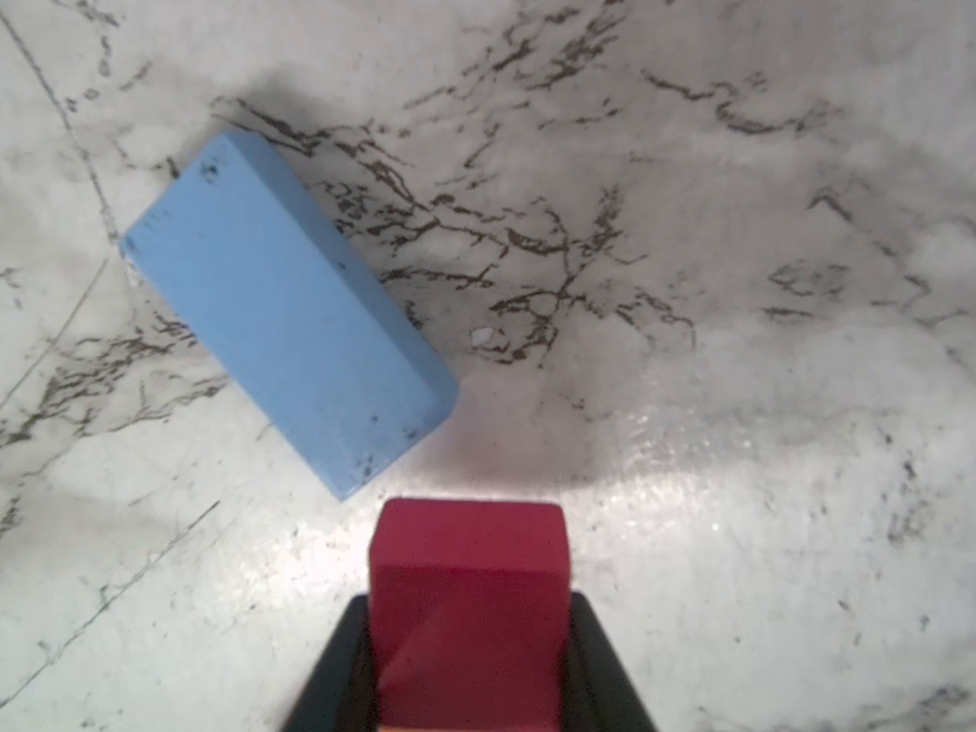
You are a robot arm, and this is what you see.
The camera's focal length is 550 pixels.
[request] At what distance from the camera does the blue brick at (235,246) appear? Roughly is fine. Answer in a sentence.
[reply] It's 4 inches away.
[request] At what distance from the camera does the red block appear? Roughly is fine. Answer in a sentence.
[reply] It's 3 inches away.
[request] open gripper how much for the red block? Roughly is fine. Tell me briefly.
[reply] Roughly 1 inch.
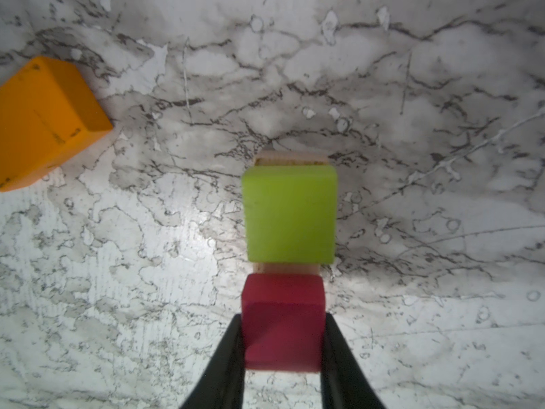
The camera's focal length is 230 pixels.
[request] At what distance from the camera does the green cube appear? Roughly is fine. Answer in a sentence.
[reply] It's 3 inches away.
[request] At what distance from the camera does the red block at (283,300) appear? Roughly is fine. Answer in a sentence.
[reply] It's 3 inches away.
